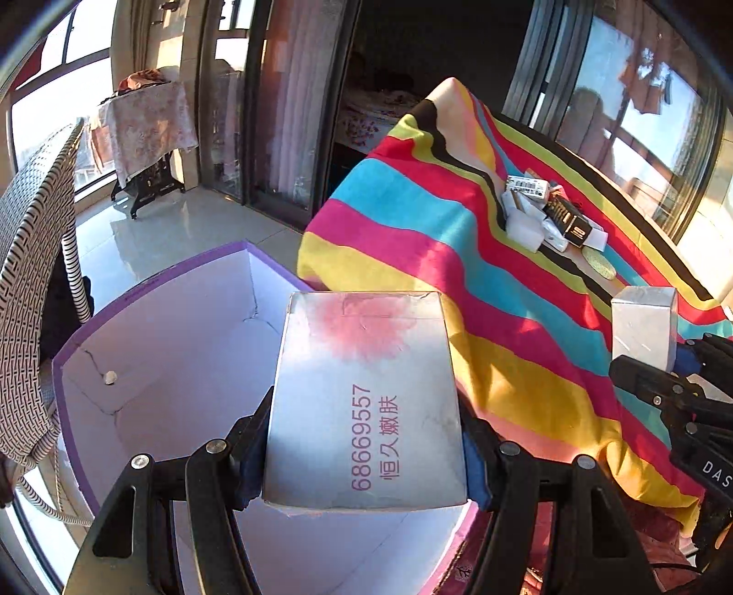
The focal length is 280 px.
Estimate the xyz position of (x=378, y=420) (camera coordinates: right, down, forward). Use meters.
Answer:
(0.005, 0.034, 0.088)

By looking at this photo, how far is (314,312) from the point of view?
0.379 ft

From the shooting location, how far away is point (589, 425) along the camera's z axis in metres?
0.142

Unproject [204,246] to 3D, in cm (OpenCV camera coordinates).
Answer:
(-68.3, -30.8, 105.8)

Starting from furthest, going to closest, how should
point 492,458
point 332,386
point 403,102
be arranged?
point 403,102 → point 332,386 → point 492,458

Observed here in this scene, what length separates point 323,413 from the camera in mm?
89

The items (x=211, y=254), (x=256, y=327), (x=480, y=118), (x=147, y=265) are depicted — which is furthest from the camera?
(x=147, y=265)

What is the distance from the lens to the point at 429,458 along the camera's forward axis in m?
0.080

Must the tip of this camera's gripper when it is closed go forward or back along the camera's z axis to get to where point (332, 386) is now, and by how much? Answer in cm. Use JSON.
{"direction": "back", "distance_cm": 3.5}

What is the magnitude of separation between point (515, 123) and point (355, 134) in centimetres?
130.3

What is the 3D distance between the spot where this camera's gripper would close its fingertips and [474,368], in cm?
8.3

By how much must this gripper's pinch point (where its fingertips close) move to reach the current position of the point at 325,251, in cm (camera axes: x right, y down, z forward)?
(-2.7, -8.6, 8.0)

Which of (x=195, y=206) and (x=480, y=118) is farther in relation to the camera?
(x=195, y=206)

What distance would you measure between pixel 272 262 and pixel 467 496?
23.3 centimetres

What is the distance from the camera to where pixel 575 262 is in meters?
0.321

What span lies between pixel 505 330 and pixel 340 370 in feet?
0.474

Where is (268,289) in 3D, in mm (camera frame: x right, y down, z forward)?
(-94, -29, 273)

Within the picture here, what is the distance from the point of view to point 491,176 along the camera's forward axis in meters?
0.348

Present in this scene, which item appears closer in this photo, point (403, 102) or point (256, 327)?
point (256, 327)

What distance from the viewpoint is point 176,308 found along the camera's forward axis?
236 mm

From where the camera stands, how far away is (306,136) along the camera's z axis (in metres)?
1.016

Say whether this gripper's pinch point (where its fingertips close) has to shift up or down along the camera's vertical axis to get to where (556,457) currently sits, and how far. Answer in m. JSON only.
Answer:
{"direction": "down", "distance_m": 0.067}

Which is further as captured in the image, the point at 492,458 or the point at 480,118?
the point at 480,118

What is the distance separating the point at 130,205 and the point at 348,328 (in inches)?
71.68

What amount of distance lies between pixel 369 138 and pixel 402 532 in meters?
1.779

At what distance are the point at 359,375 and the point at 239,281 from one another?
232mm

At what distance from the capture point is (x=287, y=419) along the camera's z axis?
87mm
